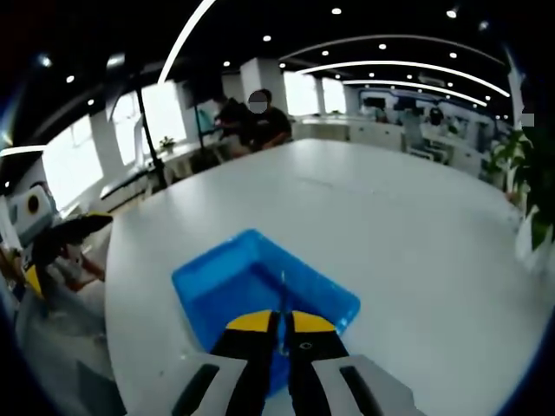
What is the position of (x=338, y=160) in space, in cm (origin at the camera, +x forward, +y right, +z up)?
(64.2, 22.2, 23.0)

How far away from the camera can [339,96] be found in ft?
15.770

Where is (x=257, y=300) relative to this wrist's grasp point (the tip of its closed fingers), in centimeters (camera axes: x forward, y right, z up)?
(7.8, -3.1, -3.2)

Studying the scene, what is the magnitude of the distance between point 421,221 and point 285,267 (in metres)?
0.291

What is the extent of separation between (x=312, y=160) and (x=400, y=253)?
0.514 m

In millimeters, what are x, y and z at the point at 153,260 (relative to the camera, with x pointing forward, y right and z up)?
(287, -241, -74)

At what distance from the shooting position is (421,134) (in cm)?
136.2

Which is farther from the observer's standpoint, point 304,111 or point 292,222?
point 304,111

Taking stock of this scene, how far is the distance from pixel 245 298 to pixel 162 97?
4.445 metres

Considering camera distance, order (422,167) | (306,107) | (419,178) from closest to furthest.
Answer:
(419,178) → (422,167) → (306,107)

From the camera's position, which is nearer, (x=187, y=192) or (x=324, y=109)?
(x=187, y=192)

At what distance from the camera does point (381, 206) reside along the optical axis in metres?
0.345

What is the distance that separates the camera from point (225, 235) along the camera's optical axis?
0.328 meters

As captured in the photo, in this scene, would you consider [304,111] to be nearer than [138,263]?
No

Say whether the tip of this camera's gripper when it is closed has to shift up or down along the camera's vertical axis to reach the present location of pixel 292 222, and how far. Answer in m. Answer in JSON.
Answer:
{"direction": "up", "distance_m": 0.060}

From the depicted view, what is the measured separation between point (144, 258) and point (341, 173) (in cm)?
55.9

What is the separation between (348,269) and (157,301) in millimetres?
277

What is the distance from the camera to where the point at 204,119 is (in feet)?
5.180

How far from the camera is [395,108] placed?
3.592 metres

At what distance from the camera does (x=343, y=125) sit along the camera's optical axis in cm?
248.1

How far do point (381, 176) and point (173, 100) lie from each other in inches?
170.40

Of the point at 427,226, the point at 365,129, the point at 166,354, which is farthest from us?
the point at 365,129

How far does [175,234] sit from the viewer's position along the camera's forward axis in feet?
1.158

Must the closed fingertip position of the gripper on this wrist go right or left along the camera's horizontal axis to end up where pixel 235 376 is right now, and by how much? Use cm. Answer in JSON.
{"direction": "left", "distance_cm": 1.9}

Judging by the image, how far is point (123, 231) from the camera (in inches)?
15.88

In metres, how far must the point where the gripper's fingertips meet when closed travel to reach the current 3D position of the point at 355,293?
0.114

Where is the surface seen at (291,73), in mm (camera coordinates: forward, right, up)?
(3848, 334, 4107)
